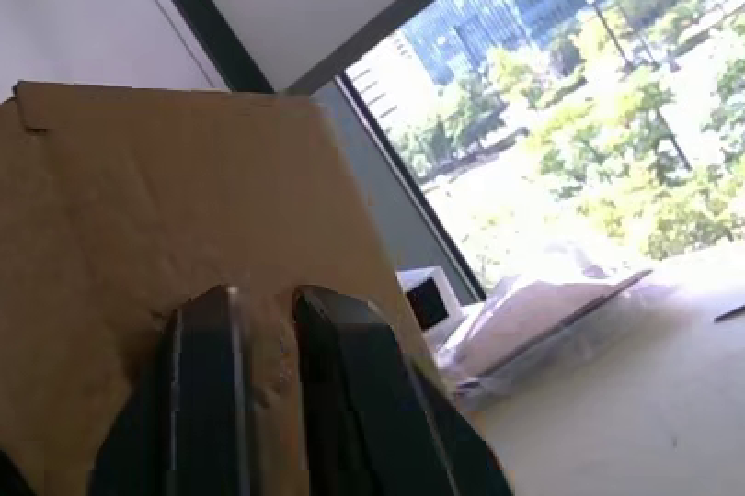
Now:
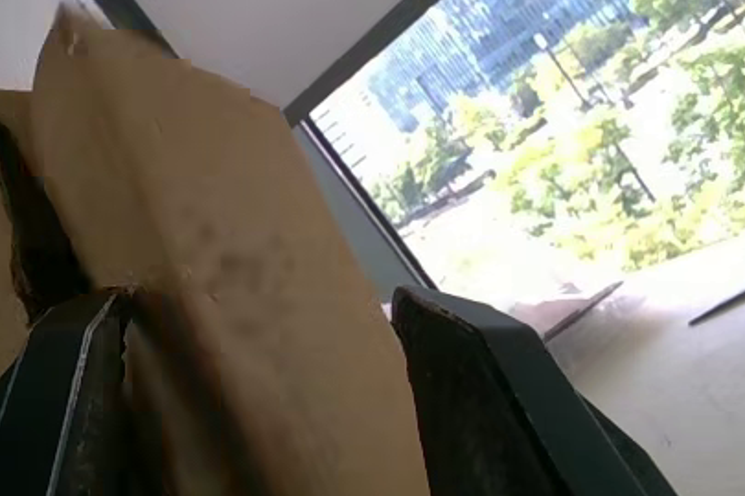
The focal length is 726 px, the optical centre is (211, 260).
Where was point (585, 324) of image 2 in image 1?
[608, 310]
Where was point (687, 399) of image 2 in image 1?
[705, 399]
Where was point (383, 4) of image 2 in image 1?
out of view
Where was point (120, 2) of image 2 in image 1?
out of view
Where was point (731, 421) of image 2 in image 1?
out of view
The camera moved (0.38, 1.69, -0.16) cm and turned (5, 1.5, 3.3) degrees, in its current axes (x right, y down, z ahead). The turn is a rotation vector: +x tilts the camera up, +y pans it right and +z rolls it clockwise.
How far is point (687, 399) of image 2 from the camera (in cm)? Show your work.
Same point in image 1: (705, 399)
Lens distortion: too large to triangulate
Depth ≈ 36.7 cm
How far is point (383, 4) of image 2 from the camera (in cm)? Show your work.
Same point in image 1: out of view, so can't triangulate
Depth ≈ 73.0 cm
